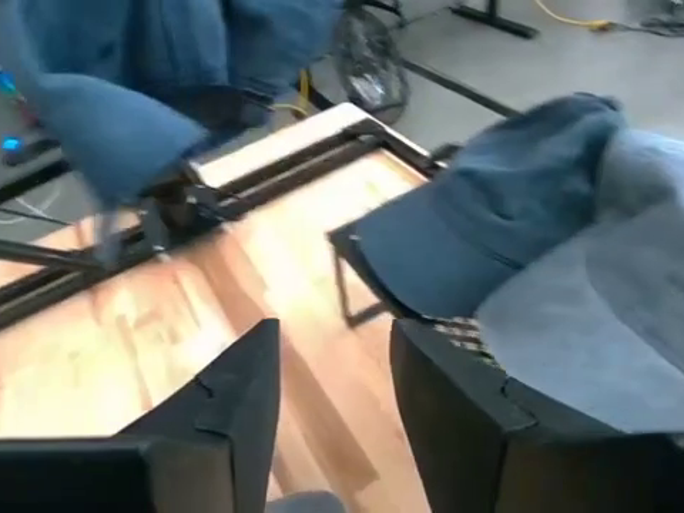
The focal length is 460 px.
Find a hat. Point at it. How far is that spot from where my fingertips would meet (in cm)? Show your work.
Where the fingertips would meet: at (343, 336), depth: about 10.9 cm
Hat: at (458, 234), depth: about 35.5 cm
Forward = object depth - fingertip depth = 35.5 - 10.9 = 24.6 cm
Right of the fingertips: about 11.2 cm
Down from the fingertips: about -3.7 cm
Straight-line distance = sqrt(forward^2 + right^2 + down^2) = sqrt(24.6^2 + 11.2^2 + (-3.7)^2) = 27.3 cm
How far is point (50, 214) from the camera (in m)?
0.87
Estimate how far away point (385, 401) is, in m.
0.49
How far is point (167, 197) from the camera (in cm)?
71.0
